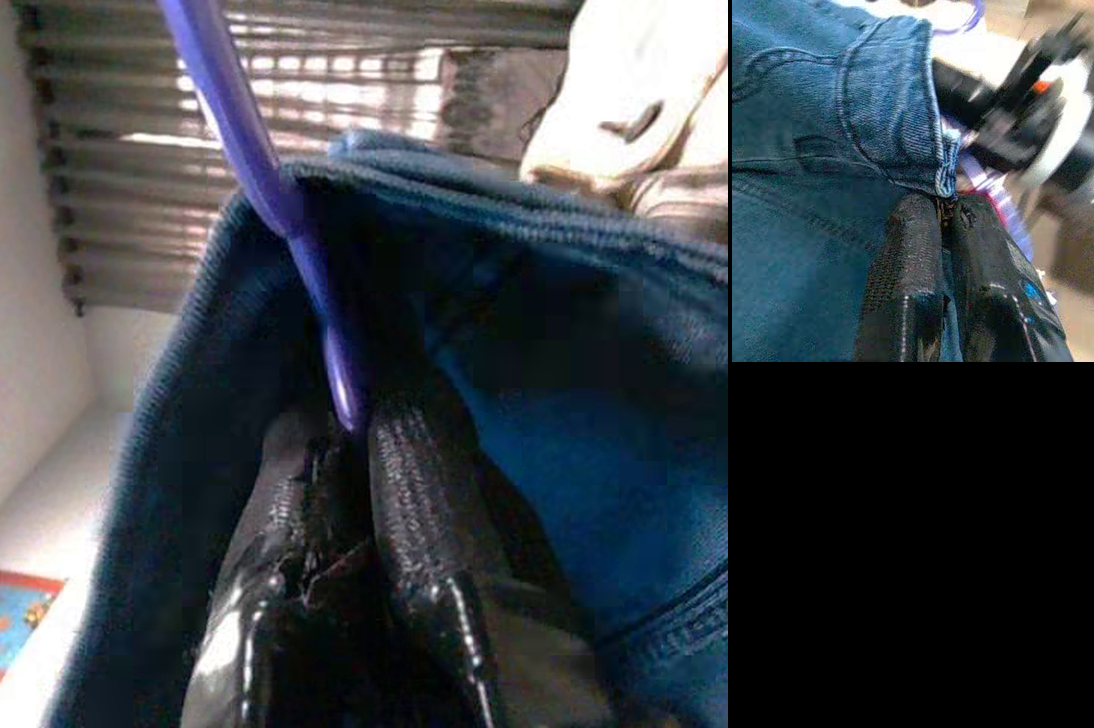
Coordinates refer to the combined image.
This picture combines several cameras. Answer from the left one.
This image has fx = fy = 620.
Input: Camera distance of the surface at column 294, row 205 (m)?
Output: 0.069 m
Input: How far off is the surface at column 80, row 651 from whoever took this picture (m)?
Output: 0.080 m
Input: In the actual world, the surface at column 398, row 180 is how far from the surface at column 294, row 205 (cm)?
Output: 1.3 cm
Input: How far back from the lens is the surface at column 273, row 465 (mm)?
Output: 70 mm
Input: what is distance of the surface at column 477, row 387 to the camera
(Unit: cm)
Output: 10.3 cm
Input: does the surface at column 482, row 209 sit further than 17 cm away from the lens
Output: No
